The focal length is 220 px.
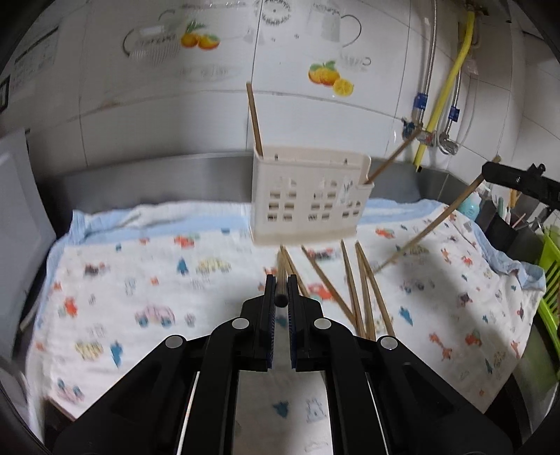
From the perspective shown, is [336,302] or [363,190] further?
[363,190]

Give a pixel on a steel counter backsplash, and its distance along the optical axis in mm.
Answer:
[158,182], 329 mm

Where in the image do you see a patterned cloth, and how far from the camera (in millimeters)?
(140, 279), 248 millimeters

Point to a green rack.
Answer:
(551, 279)

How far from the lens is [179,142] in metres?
0.328

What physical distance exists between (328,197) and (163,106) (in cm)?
31.1

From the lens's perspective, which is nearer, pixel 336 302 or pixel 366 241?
pixel 336 302

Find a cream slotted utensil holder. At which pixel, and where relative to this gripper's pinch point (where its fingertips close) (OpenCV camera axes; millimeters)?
[307, 202], offset (37, -69, 176)

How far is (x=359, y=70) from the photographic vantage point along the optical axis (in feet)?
1.064

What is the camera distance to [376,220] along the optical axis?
445mm

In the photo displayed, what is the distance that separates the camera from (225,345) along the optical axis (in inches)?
2.58

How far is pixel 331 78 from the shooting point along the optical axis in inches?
12.88

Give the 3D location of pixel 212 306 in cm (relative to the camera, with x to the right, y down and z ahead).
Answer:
(-8.4, 9.7, 24.1)

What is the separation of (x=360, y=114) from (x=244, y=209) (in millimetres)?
308

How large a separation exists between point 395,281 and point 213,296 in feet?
0.896

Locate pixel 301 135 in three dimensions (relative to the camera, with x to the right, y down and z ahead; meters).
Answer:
(0.038, -0.174, 0.387)

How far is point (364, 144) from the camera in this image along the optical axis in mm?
434

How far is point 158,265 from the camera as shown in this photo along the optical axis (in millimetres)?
275

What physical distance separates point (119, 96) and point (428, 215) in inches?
29.72

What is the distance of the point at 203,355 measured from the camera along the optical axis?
0.065m

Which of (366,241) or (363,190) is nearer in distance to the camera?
(363,190)
